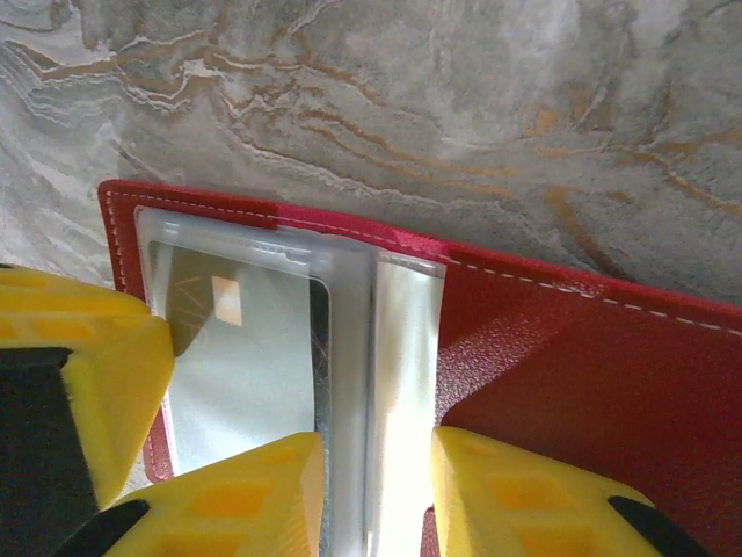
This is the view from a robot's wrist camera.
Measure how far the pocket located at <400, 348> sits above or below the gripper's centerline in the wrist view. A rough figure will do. up by 2 cm
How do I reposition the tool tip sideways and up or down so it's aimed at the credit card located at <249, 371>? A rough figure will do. left by 3 cm, then up by 1 cm
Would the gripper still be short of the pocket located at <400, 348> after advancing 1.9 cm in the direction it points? no
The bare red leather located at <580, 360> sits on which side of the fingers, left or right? right
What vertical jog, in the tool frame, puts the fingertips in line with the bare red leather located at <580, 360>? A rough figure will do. up by 3 cm
